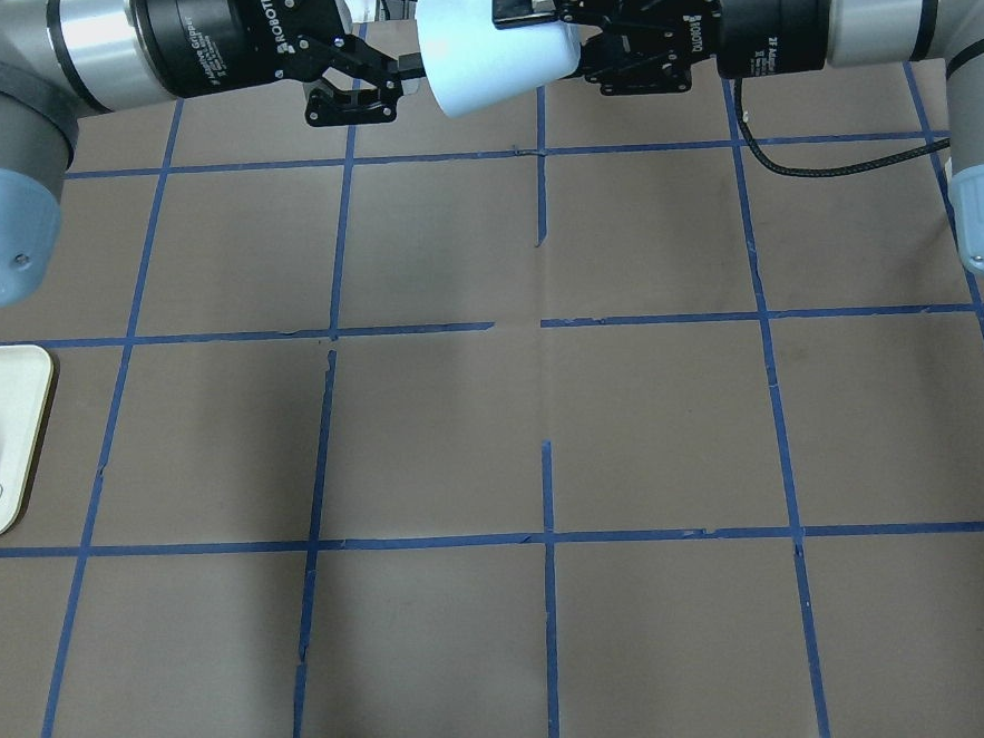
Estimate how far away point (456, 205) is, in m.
0.957
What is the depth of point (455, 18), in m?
0.450
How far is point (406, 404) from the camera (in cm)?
85.8
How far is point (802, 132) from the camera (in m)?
0.980
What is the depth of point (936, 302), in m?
0.866
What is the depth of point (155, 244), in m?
0.958
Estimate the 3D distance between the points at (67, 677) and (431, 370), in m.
0.463
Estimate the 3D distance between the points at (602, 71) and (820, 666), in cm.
57.6
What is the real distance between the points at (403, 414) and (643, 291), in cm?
30.6
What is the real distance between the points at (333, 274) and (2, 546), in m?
0.445
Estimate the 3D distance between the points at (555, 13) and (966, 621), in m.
0.677
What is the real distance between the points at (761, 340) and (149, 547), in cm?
68.7
